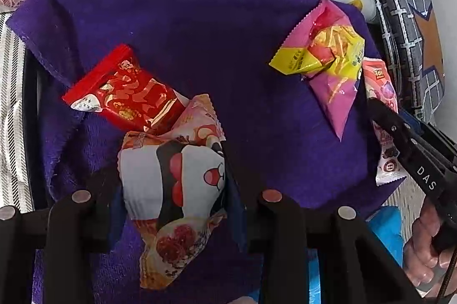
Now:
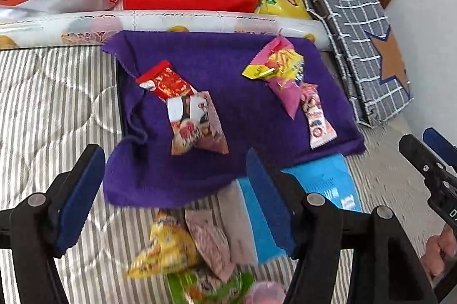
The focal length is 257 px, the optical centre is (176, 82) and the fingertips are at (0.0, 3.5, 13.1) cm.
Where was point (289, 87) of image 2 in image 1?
[344, 92]
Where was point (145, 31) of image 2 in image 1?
out of view
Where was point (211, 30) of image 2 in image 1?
out of view
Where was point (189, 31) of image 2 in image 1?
out of view
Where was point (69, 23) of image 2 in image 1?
out of view
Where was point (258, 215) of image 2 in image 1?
out of view
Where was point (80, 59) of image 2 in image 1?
out of view
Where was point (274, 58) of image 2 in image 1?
[324, 39]
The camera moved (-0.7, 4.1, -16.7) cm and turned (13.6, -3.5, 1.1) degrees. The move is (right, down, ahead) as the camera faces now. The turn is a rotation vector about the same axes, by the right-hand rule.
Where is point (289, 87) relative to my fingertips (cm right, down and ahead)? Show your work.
Same point in image 1: (344, 92)
Lens distortion: too large to triangulate
Depth by eye: about 32.4 cm
Right of the camera: about 15.3 cm
Down from the camera: about 0.6 cm
Offset = (right, down, depth) - fingertips = (15.3, 0.6, 32.4) - (0.0, 3.5, 13.1) = (15.3, -2.9, 19.3) cm
Would closing now pinch that exact spot? no
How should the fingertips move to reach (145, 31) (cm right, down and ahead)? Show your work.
Same point in image 1: out of view, so can't triangulate
Depth by eye: about 33.7 cm
Right of the camera: about -4.1 cm
Down from the camera: about -6.9 cm
Offset = (right, down, depth) - fingertips = (-4.1, -6.9, 33.7) - (0.0, 3.5, 13.1) = (-4.1, -10.4, 20.6) cm
Would closing now pinch that exact spot? no
